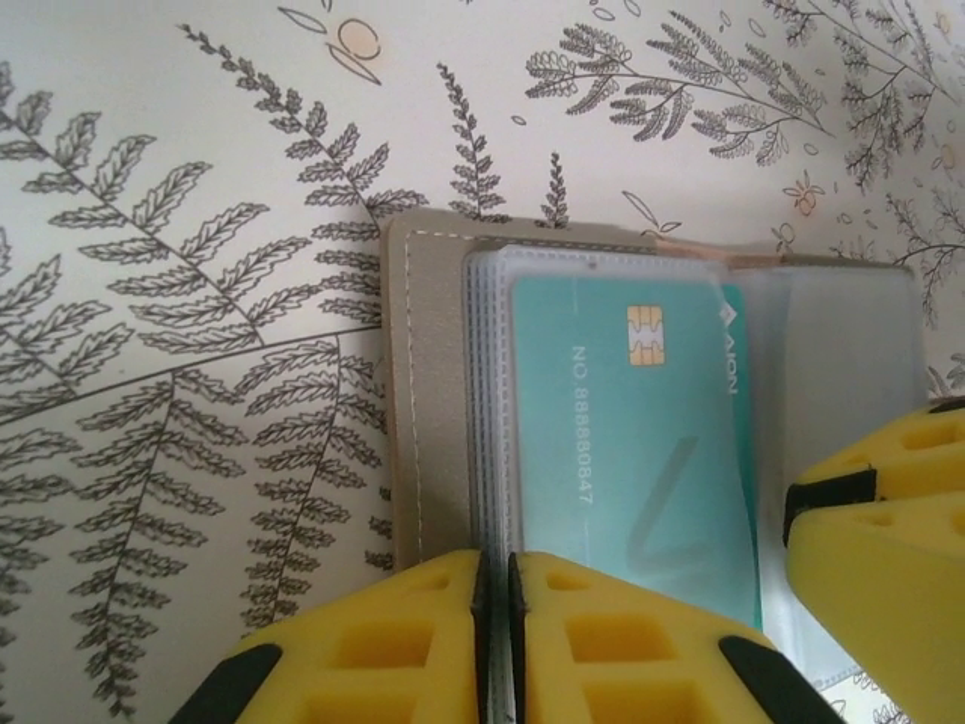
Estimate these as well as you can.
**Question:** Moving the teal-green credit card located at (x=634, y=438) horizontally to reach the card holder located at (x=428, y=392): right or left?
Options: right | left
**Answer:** left

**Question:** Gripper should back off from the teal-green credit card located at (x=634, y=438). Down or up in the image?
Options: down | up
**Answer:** down

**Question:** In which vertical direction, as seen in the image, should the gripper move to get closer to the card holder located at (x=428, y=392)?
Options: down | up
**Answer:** up

